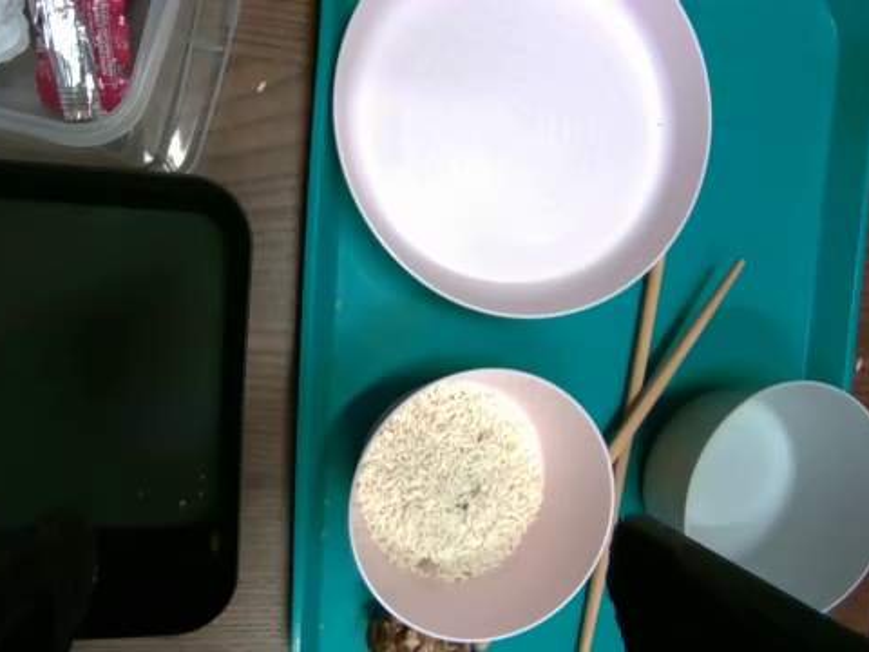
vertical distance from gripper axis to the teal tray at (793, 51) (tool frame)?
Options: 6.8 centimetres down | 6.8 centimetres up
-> 6.8 centimetres up
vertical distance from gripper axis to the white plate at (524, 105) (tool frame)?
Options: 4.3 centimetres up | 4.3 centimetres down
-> 4.3 centimetres up
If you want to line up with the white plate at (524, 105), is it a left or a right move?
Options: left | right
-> right
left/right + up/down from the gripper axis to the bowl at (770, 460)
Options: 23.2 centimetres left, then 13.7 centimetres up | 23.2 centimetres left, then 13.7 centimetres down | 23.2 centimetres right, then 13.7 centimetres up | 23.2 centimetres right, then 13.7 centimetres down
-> 23.2 centimetres right, then 13.7 centimetres down
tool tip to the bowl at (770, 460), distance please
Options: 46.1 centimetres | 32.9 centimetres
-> 32.9 centimetres
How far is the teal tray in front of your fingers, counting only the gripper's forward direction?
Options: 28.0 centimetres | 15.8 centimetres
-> 28.0 centimetres
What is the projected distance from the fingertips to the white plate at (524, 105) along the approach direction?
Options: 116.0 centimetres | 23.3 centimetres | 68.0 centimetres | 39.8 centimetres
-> 23.3 centimetres
